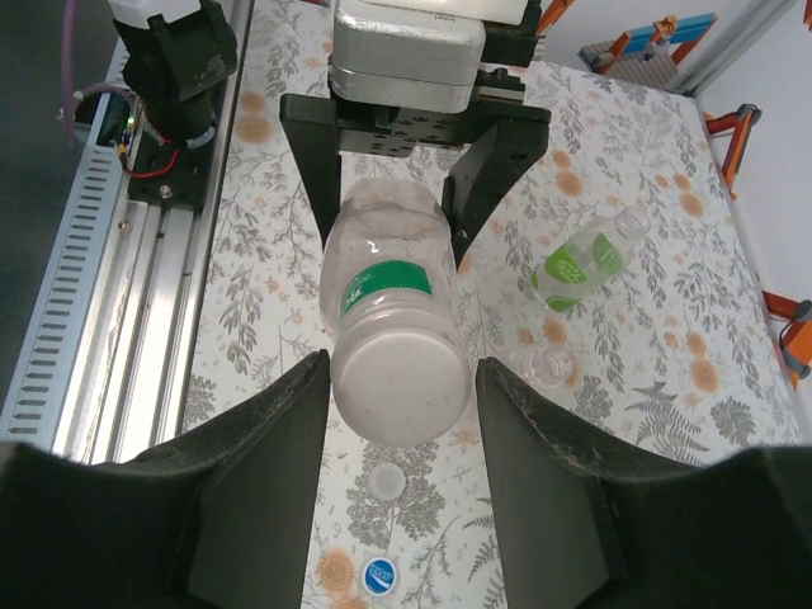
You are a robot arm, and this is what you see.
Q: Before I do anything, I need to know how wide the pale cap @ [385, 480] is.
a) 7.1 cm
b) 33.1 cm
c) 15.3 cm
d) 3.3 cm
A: d) 3.3 cm
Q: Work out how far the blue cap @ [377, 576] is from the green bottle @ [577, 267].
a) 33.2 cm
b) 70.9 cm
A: a) 33.2 cm
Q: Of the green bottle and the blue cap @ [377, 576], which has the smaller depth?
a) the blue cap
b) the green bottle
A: a) the blue cap
